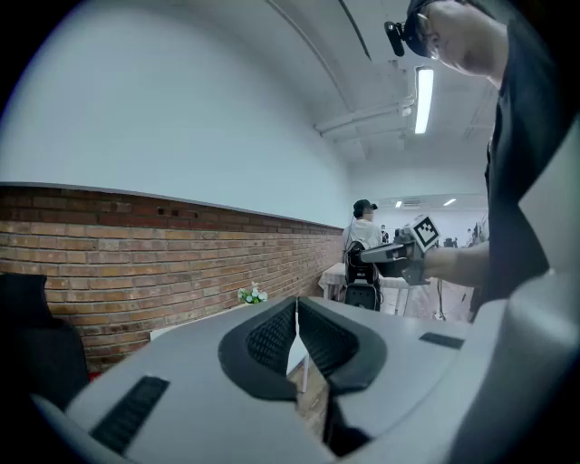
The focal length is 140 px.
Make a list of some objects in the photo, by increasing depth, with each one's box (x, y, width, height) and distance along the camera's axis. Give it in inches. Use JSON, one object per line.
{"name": "white flower bouquet", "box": [238, 282, 29, 22], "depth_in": 30.4}
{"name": "white tablecloth", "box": [319, 263, 92, 52], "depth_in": 70.9}

